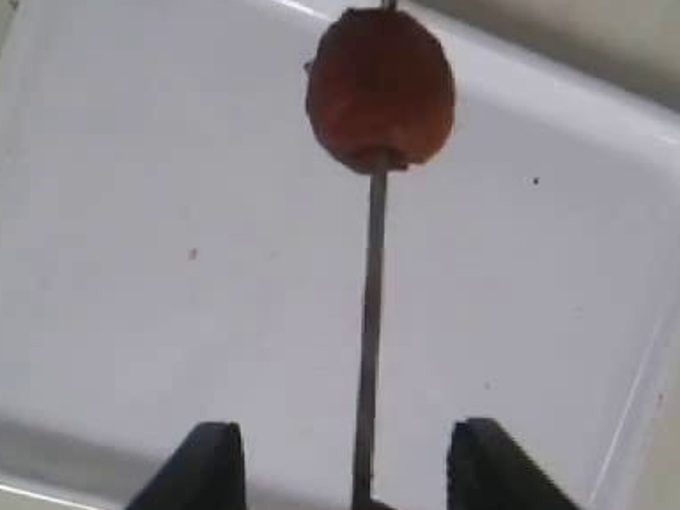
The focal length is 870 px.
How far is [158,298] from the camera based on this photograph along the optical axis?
298 mm

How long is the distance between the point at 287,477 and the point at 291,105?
13.3 centimetres

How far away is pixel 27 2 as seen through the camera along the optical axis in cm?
27.3

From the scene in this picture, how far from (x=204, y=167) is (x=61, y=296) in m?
0.06

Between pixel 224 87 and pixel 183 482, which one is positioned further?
pixel 224 87

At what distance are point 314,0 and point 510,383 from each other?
6.17 inches

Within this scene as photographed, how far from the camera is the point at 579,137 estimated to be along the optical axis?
32.1 centimetres

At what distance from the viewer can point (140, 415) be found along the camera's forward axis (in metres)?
0.30

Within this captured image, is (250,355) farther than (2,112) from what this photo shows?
Yes

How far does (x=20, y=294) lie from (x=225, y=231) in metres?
0.07

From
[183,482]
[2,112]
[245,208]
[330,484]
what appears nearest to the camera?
[183,482]

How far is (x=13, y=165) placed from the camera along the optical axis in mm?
282

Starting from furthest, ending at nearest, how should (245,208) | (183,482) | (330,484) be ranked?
(330,484) > (245,208) > (183,482)

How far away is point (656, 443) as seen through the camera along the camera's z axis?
34.8 centimetres

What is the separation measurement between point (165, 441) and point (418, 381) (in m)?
0.09

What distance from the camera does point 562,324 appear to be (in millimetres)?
331

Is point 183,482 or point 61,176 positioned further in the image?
point 61,176

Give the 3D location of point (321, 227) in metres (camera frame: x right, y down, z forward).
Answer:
(-0.007, -0.010, 0.306)

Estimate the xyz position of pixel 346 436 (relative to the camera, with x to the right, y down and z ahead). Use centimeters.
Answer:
(0.2, 6.6, 31.9)

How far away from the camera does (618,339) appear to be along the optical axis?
0.34 metres

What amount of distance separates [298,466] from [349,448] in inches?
0.77

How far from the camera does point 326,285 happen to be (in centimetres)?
31.0

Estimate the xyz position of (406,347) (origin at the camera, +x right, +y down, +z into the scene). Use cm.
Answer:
(2.4, 3.4, 31.9)
